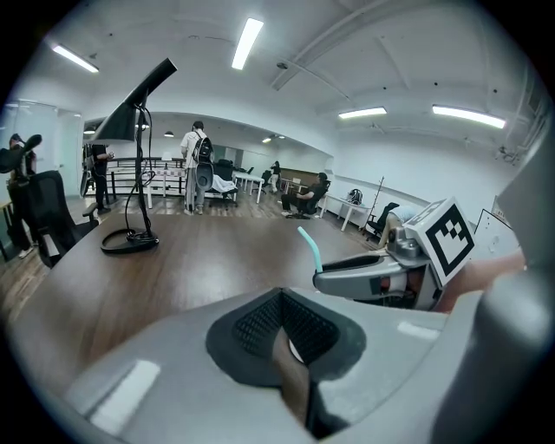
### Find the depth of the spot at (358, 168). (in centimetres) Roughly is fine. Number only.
338

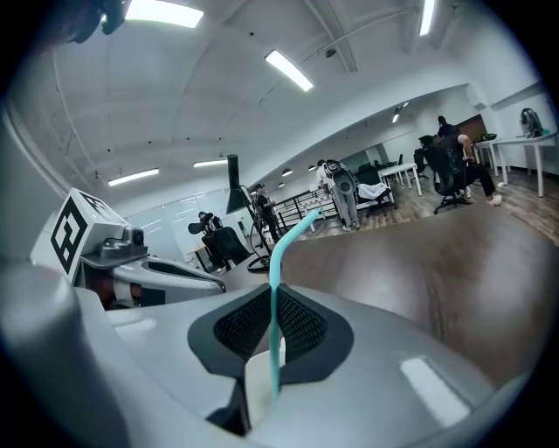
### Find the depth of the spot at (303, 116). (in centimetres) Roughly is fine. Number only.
295

